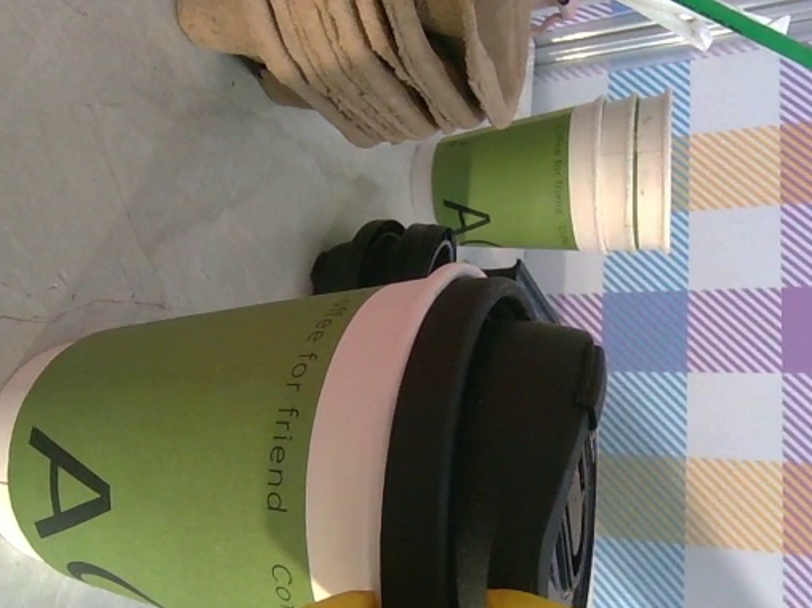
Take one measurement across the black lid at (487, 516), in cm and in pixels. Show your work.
Physical size ≈ 2.7 cm
Opposite edges: (385, 489), (558, 535)
Size in the image = √((558 − 385)² + (535 − 489)²) = 179 px
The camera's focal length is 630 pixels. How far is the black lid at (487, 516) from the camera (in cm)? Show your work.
Depth = focal length × physical size ÷ size in the image = 630 × 2.7 ÷ 179 = 9.5 cm
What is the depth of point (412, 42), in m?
0.166
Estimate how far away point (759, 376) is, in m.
0.628
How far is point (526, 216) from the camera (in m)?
0.353
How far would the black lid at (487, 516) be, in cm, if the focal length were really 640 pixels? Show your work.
Depth = focal length × physical size ÷ size in the image = 640 × 2.7 ÷ 179 = 9.7 cm
